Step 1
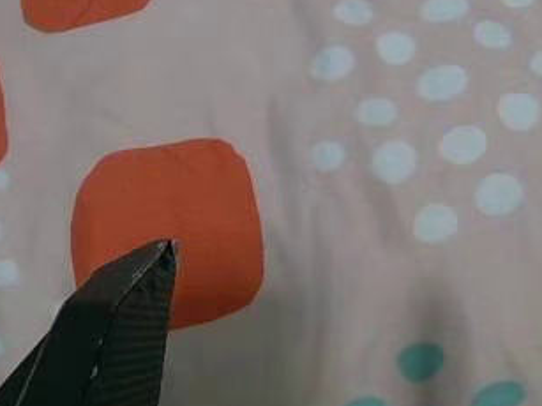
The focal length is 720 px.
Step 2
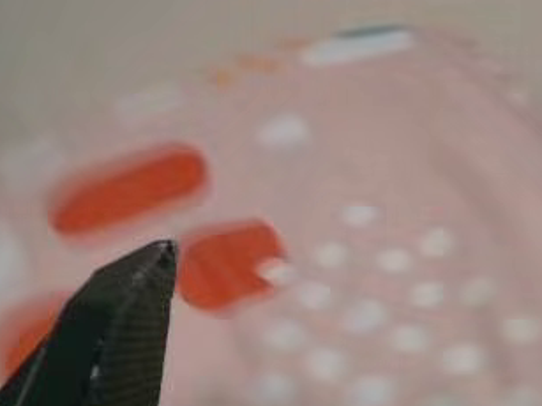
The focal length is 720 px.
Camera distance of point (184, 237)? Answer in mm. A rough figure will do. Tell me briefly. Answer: That's 305 mm.
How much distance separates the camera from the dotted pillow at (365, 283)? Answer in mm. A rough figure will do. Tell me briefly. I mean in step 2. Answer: Roughly 274 mm from the viewpoint.
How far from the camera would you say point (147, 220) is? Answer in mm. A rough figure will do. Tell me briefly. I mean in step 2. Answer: It's about 316 mm away.
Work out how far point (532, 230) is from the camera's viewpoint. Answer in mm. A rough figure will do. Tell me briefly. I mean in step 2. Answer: It's 276 mm away.
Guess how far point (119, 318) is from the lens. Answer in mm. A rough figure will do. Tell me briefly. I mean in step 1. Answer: Estimated at 87 mm.
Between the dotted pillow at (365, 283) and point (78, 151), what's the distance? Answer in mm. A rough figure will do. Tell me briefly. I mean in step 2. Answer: It comes to 175 mm.
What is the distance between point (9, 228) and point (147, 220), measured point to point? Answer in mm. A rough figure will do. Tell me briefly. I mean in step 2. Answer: Around 69 mm, point to point.
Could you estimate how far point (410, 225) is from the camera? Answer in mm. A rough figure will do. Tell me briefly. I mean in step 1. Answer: 212 mm from the camera.
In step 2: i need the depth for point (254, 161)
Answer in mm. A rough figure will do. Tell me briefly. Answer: Maybe 329 mm.
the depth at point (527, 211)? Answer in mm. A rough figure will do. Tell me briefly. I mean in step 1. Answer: It's 212 mm away.
